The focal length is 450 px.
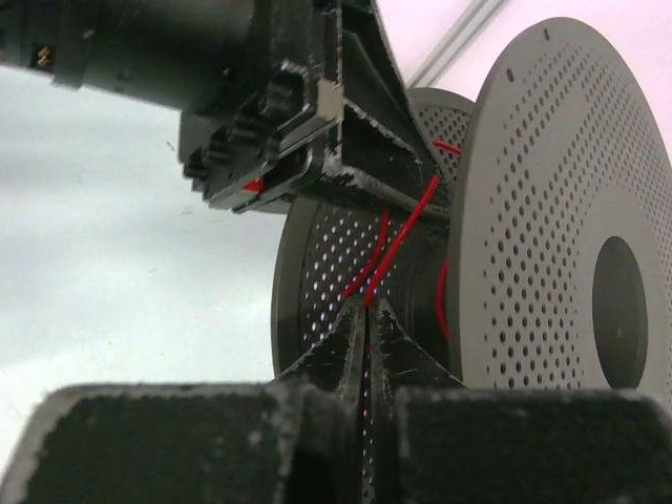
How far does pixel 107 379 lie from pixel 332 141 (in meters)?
0.316

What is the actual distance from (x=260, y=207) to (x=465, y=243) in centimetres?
8.2

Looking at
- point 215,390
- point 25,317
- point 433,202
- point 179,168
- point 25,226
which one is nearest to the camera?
point 215,390

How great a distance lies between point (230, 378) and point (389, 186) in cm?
30.3

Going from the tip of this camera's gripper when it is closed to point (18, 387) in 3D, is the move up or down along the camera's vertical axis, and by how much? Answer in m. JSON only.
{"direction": "down", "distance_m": 0.077}

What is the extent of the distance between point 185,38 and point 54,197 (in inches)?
13.79

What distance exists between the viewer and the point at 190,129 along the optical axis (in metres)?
0.150

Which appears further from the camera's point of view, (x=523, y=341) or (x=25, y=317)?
(x=25, y=317)

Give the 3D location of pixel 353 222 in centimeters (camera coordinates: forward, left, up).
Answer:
(17.9, -0.7, 1.2)

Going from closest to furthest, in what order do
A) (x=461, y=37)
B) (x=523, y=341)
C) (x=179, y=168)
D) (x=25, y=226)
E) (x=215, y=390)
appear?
(x=215, y=390) < (x=523, y=341) < (x=25, y=226) < (x=179, y=168) < (x=461, y=37)

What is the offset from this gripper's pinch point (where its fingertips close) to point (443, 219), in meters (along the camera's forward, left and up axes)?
(0.025, -0.032, 0.030)

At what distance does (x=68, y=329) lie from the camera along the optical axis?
1.179ft

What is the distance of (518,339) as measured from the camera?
4.36 inches

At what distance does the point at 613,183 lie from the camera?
153mm

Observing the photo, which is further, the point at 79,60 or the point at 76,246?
the point at 76,246

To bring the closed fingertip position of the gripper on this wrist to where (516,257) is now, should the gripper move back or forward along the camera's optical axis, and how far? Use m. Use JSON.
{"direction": "back", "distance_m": 0.037}

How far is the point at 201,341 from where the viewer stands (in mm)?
403

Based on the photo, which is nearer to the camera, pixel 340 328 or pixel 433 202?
pixel 340 328

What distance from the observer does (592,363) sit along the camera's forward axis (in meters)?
0.132

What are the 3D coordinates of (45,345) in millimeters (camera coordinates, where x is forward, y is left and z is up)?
(346, 213, -69)

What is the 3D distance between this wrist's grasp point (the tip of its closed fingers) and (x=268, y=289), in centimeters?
32.2

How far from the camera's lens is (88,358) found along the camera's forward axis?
35.6 centimetres

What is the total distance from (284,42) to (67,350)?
33.2 centimetres

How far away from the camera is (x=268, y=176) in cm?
13.8

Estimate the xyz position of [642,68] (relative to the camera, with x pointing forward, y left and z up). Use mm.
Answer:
(531, -381, 228)

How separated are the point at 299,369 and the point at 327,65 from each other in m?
0.080

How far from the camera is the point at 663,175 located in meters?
0.186
